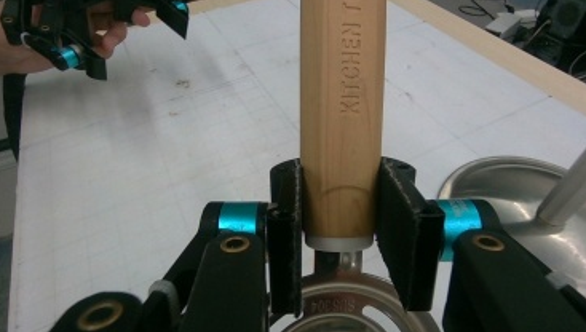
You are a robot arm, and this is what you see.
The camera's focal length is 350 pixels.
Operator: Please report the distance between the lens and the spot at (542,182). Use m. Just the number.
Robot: 0.264
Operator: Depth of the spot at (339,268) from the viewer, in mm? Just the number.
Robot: 103
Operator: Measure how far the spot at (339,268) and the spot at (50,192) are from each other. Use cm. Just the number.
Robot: 30.1
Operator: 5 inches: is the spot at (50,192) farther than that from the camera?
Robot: Yes
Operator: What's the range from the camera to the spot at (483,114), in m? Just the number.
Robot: 0.334
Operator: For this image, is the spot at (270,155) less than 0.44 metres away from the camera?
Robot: Yes
